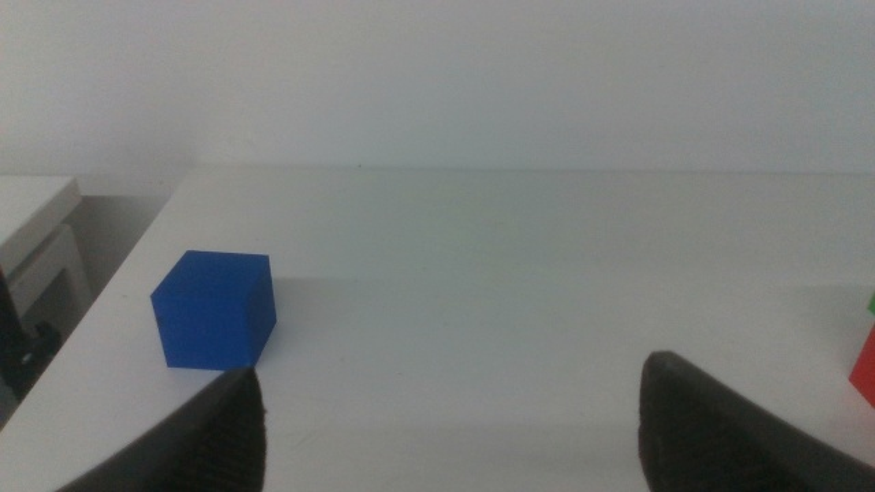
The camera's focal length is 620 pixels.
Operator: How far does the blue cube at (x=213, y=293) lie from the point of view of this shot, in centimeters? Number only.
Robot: 35
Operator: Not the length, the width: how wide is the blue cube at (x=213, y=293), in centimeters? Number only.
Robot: 7
